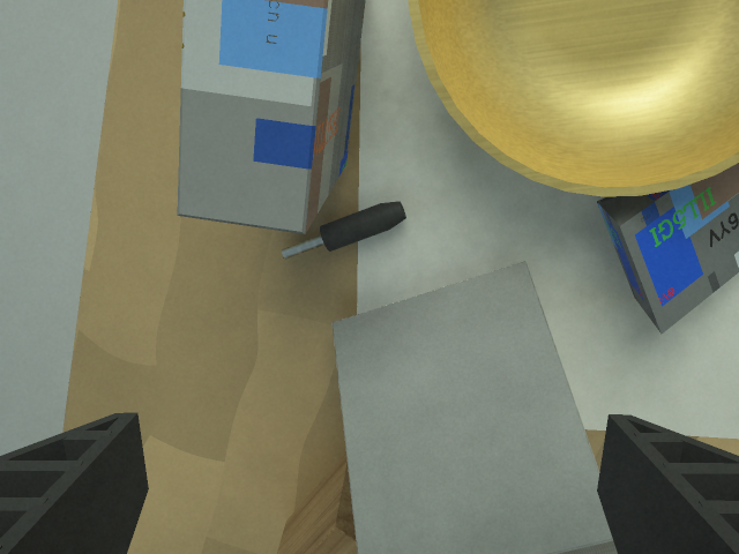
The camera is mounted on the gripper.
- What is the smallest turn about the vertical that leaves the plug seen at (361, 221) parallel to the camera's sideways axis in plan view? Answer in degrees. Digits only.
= 22
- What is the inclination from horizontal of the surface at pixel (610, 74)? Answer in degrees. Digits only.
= 0
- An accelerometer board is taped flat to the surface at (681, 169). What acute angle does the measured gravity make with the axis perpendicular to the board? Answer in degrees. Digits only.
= 76
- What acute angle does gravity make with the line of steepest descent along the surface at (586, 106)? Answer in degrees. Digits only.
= 59
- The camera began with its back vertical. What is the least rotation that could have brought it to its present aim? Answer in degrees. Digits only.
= 69
